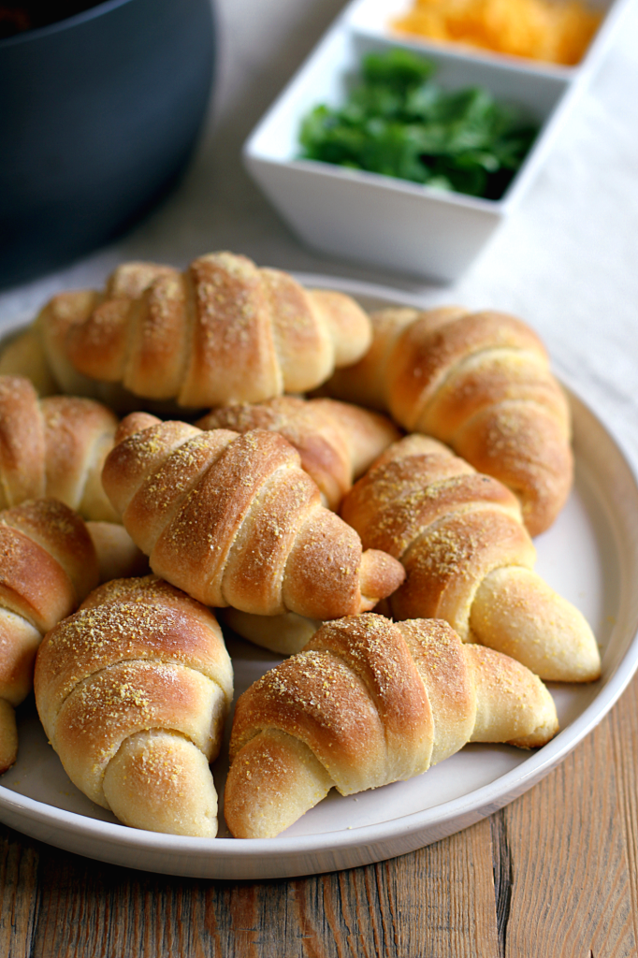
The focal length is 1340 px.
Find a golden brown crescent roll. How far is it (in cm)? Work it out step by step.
Location: (200, 335)
Opposite edges: (13, 347), (369, 329)
Apparent size = √((369 - 13)² + (347 - 329)²) = 356 px
True size ≈ 11.5 cm
Distance from the camera = focal length · true size / apparent size = 1340 · 11.5 / 356 = 43.3 cm
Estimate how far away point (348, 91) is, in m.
0.605
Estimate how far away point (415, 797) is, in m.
0.371
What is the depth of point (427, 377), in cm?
43.9
